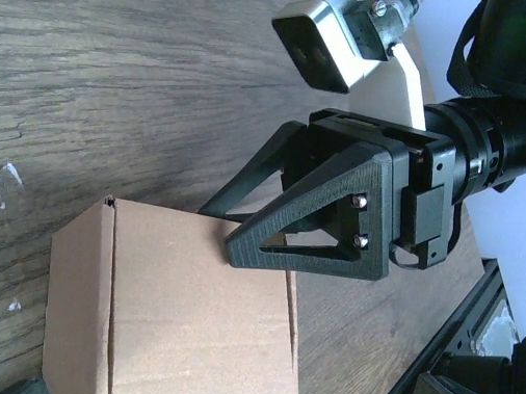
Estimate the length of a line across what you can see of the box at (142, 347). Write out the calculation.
Real size ≈ 12.4 cm
Opposite edges: (44, 348), (296, 346)
Size in the image = √((296 − 44)² + (348 − 346)²) = 252 px
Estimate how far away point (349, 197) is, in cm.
18.5
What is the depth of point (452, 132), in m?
0.207
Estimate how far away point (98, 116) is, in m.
0.232
